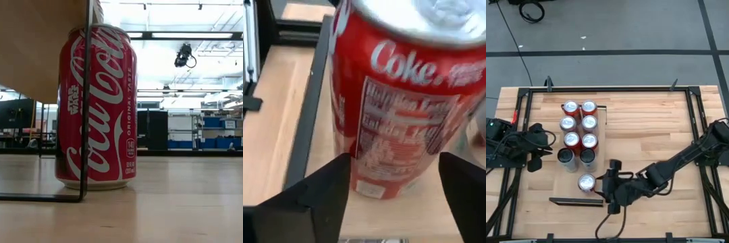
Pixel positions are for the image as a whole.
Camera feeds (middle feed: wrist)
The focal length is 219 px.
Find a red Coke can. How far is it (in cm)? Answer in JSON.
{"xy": [412, 101], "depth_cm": 7.2}
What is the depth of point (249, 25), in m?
0.374
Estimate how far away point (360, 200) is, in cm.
14.9
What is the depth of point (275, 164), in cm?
30.7
